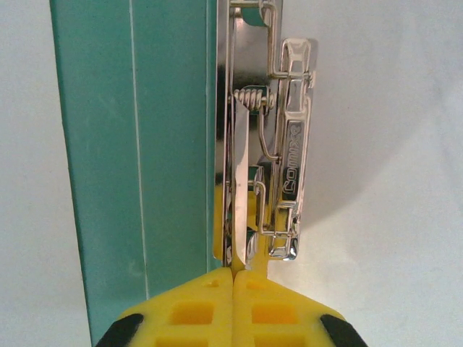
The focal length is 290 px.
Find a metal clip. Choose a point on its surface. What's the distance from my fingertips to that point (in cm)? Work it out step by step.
Where the fingertips would meet: pixel (233, 285), depth ≈ 9.3 cm
Metal clip: pixel (265, 79), depth ≈ 8.1 cm
Forward = object depth − fingertip depth = 8.1 − 9.3 = -1.2 cm
Right of the fingertips ≈ 0.9 cm
Down from the fingertips ≈ -6.4 cm
Straight-line distance = √(forward² + right² + down²) = √((-1.2)² + 0.9² + (-6.4)²) = 6.6 cm
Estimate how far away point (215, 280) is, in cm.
8.1
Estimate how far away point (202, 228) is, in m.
0.092
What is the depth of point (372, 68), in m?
0.088
